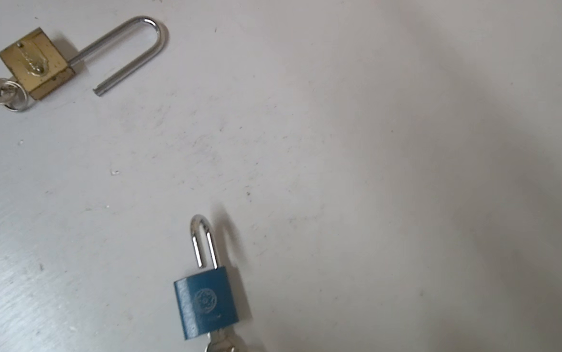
(1) Order the surface at (267, 213) and the blue padlock at (207, 300) by distance to the camera: which is closest? Use a full sentence.
Solution: Of the surface at (267, 213) and the blue padlock at (207, 300), the camera is closer to the blue padlock at (207, 300).
(2) What's the depth of the surface at (324, 332) in this frame? Use a full sentence.
Solution: The surface at (324, 332) appears at a camera distance of 15.0 cm.
(3) What's the depth to the surface at (161, 119)? Use a full sentence.
Solution: The range from the camera to the surface at (161, 119) is 17.7 cm.
(4) Please identify which of the surface at (469, 302) and the surface at (533, 172) is nearest the camera. Use a full sentence.
Solution: Comparing the surface at (469, 302) with the surface at (533, 172), the nearer to the camera is the surface at (469, 302).
(5) The surface at (168, 16): less than 40 cm from camera? Yes or no?
Solution: yes
(6) Distance of the surface at (363, 101) from the lens? Use a full sentence.
Solution: Seen from the camera, the surface at (363, 101) lies at a depth of 19.6 cm.
(7) Distance between the blue padlock at (207, 300) and the surface at (469, 302) please
Use a full sentence.
Solution: A straight line from the blue padlock at (207, 300) to the surface at (469, 302) would be 12.8 cm long.
